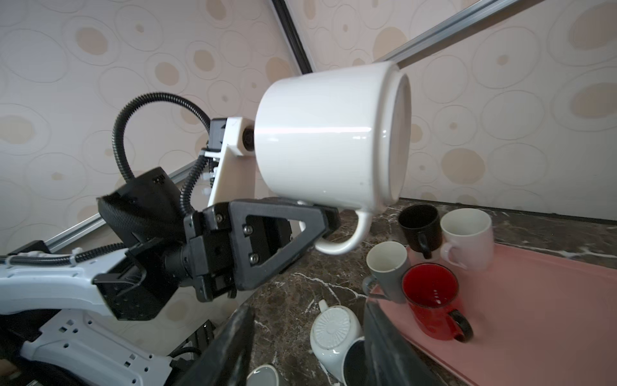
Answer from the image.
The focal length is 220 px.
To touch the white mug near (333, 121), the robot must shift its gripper 0.012 m to the right, 0.068 m up and 0.054 m forward.
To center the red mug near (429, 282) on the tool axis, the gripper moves 0.226 m to the right and 0.234 m down.
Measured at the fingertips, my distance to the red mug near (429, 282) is 0.399 m.
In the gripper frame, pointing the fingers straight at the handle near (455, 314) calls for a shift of 0.216 m to the right and 0.205 m down.
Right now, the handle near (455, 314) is 0.333 m from the gripper tips.
